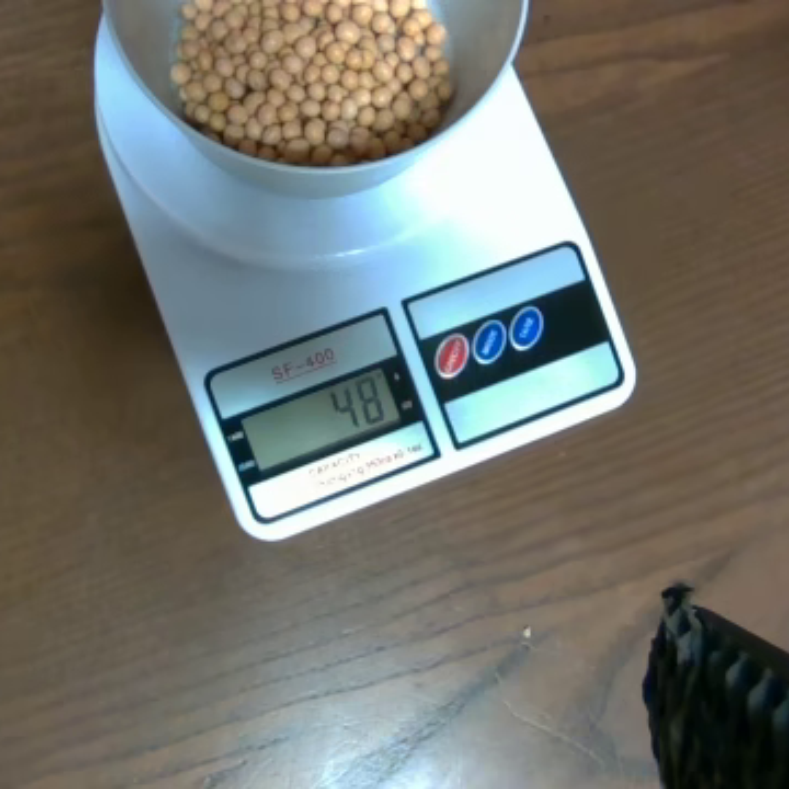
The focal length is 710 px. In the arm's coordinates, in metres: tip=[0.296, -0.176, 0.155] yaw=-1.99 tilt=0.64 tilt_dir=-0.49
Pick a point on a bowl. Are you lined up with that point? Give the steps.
Bowl: at (500, 31)
Where the gripper would land, going straight down: (287, 570)
Gap right in the picture ≈ 0.057 m
Gap up in the picture ≈ 0.157 m
Picture right, in the arm's axes = (cos(yaw), sin(yaw)) = (cos(-1.99), sin(-1.99)) = (-0.407, -0.913)
Picture up, in the arm's axes = (-sin(yaw), cos(yaw)) = (0.913, -0.407)
Move = gap right × picture right + gap up × picture up = 0.057 × (-0.407, -0.913) + 0.157 × (0.913, -0.407) = (0.120, -0.116) m
Goal = tip + move = (0.296, -0.176) + (0.120, -0.116) = (0.416, -0.292) m
Length of the move = √(0.120² + (-0.116)²) = 0.167 m
Lined up (within 0.02 m)? 0.167 ≥ 0.02, so no
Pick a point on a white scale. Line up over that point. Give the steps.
White scale: at (393, 327)
Where the gripper would land, going straight down: (287, 570)
Gap right in the picture ≈ 0.036 m
Gap up in the picture ≈ 0.086 m
Picture right, in the arm's axes = (cos(yaw), sin(yaw)) = (cos(-1.99), sin(-1.99)) = (-0.407, -0.913)
Picture up, in the arm's axes = (-sin(yaw), cos(yaw)) = (0.913, -0.407)
Move = gap right × picture right + gap up × picture up = 0.036 × (-0.407, -0.913) + 0.086 × (0.913, -0.407) = (0.064, -0.068) m
Goal = tip + move = (0.296, -0.176) + (0.064, -0.068) = (0.360, -0.244) m
Length of the move = √(0.064² + (-0.068)²) = 0.093 m
Lined up before moving (within 0.02 m)? 0.093 ≥ 0.02, so no
